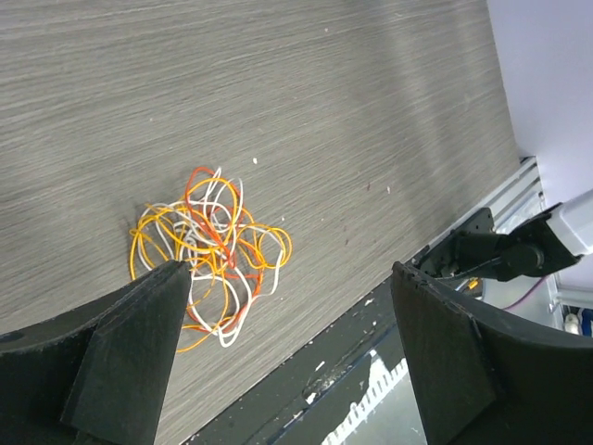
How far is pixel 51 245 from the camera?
0.810 feet

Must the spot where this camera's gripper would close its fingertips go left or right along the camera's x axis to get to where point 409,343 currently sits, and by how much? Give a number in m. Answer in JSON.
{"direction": "right", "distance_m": 0.042}

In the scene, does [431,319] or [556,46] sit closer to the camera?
[431,319]

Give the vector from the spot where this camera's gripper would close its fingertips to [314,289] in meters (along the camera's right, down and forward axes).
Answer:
(0.021, 0.049, 0.229)

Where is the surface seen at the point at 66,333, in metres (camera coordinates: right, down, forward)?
(-0.048, 0.023, 0.075)

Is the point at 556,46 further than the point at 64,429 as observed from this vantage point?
Yes

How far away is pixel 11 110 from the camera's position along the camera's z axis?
0.769ft

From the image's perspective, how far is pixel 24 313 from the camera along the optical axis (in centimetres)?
23.8

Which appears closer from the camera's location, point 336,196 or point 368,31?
point 336,196

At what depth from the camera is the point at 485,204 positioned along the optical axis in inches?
22.85

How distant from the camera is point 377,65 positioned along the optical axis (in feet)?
1.425

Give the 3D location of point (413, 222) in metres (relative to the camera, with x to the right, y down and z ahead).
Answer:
(0.151, -0.003, 0.473)

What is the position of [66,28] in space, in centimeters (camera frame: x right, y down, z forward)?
(-16.2, -13.7, 25.2)

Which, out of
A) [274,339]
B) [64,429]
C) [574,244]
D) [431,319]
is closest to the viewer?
[64,429]

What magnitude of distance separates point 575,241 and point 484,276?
0.394ft

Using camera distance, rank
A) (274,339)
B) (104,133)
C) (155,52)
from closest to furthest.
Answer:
(104,133) < (155,52) < (274,339)

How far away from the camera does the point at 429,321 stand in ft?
0.354

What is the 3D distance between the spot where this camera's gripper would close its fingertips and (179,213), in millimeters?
148

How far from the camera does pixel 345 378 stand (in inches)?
15.79

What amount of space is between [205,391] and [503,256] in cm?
37.1

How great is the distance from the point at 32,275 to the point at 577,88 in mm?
760

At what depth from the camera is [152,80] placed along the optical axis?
0.285m

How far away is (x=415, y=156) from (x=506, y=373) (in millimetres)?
438

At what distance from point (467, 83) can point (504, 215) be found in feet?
0.756

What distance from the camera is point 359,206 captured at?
417 millimetres

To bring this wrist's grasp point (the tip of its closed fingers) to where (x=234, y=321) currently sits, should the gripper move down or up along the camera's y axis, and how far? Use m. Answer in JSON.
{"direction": "down", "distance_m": 0.068}

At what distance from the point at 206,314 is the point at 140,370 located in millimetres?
215
